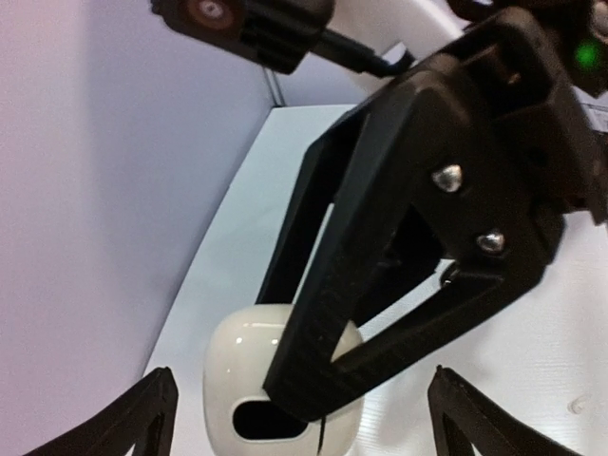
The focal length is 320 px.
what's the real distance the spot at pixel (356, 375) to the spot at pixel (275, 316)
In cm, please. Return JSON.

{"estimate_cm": 2.4}

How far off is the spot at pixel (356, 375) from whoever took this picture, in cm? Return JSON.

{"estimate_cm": 6.8}

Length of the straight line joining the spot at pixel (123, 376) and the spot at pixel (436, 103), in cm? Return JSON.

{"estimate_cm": 50.5}

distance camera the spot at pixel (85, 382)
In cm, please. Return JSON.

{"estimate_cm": 32.7}

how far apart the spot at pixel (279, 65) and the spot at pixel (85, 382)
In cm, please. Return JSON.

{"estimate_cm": 44.5}

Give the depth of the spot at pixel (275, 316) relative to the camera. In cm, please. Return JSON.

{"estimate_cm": 7.7}

